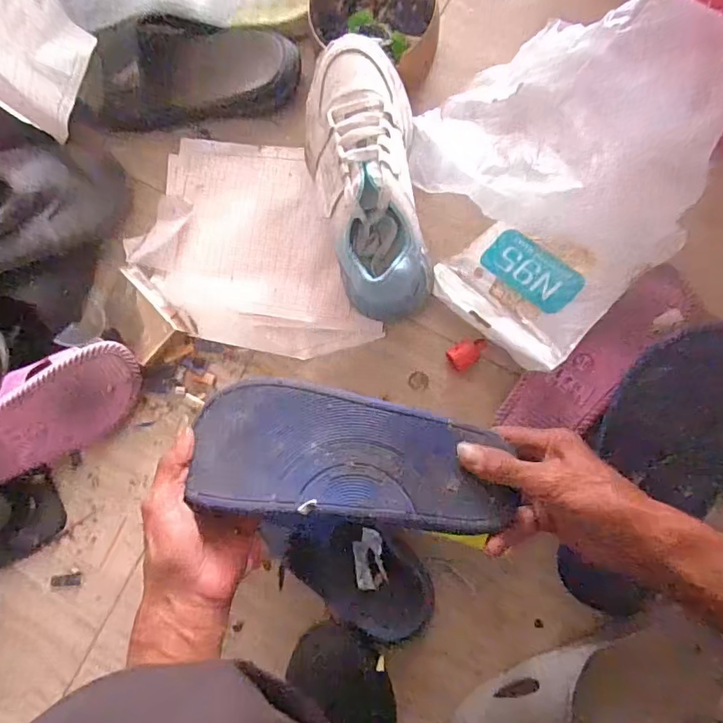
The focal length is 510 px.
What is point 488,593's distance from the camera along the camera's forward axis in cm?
48.9

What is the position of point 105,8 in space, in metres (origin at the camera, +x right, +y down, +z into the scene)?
(-0.274, -0.378, 0.545)

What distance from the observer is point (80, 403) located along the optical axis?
1.691ft

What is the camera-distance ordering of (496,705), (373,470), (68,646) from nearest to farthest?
(373,470) < (496,705) < (68,646)

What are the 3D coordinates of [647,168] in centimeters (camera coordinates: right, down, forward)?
(24.1, -16.3, 43.0)

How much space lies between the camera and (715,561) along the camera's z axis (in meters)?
0.293

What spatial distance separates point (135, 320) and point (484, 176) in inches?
14.82

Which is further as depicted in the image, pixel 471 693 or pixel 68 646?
pixel 68 646

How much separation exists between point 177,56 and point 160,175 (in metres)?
0.123

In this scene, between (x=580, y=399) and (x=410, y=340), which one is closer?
(x=580, y=399)

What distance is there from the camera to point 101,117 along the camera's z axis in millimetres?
542

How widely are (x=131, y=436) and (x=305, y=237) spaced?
0.283 m

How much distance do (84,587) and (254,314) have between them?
33.3 centimetres

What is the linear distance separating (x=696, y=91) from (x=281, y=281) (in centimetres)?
40.1

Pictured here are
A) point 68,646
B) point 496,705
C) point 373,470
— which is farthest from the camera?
point 68,646

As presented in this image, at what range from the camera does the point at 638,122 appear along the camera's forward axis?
42.4cm

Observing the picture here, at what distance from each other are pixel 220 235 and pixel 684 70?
44.5 centimetres

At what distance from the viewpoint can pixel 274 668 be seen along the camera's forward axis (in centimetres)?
50.3

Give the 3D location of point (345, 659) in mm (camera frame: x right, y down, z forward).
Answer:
(-15, 285, 488)

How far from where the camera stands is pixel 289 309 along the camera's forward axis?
0.546m

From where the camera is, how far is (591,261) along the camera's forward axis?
1.495ft

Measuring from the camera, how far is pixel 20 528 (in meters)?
0.544
